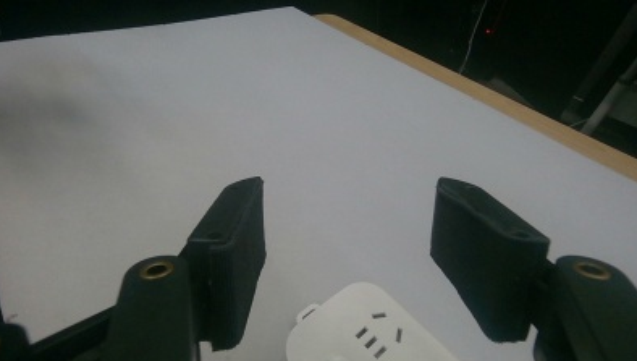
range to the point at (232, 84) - 17 inches
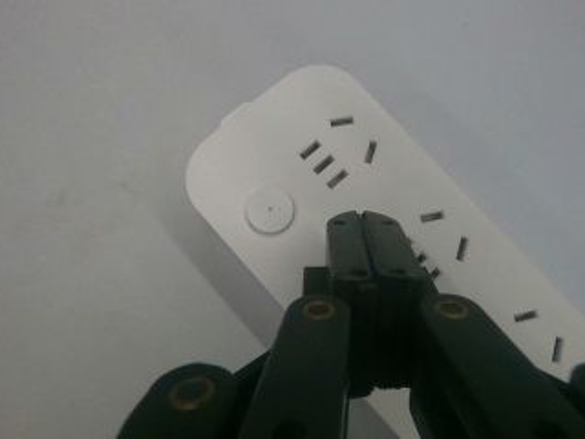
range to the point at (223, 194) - 5 inches
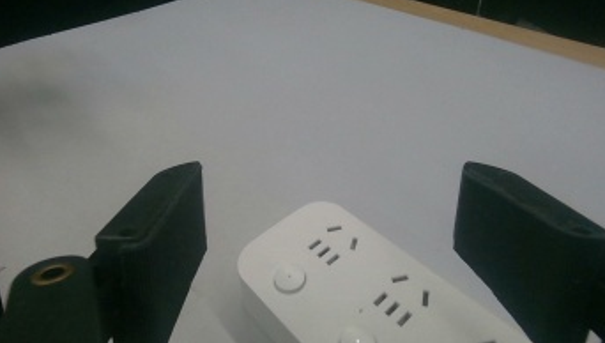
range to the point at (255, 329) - 8 inches
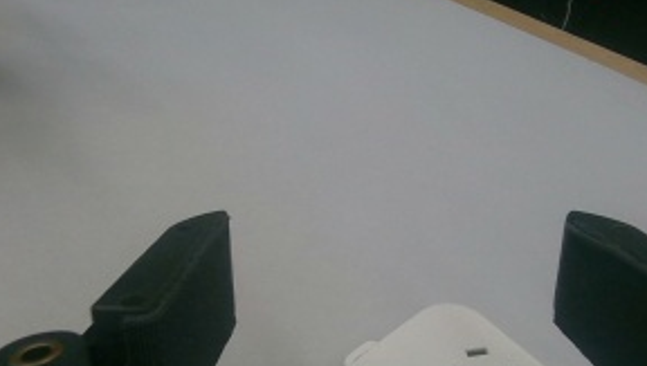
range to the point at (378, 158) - 12 inches
